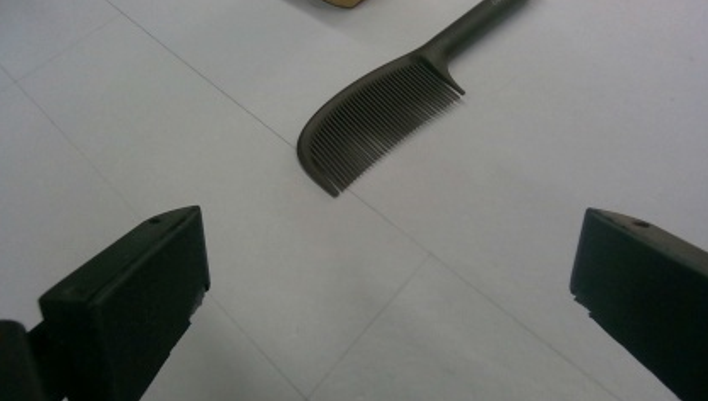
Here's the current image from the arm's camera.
Q: Give me the difference in range between pixel (605, 114) and pixel (569, 332), the first being farther. Measure in mm.
A: 49 mm.
Q: What's the range from the camera to pixel (413, 194)? Measure in mm.
A: 209 mm.
Q: How far does pixel (552, 189) lie from the point of view of this shot? Measure in mm.
A: 205 mm.
Q: the depth at pixel (671, 146)? Measure in mm.
A: 210 mm.
Q: Work out how far pixel (80, 197) is from the camera's viewpoint. Measure in mm.
A: 223 mm.
Q: Checking: how far is pixel (474, 126) from my camera right now? Measure in mm.
A: 225 mm.
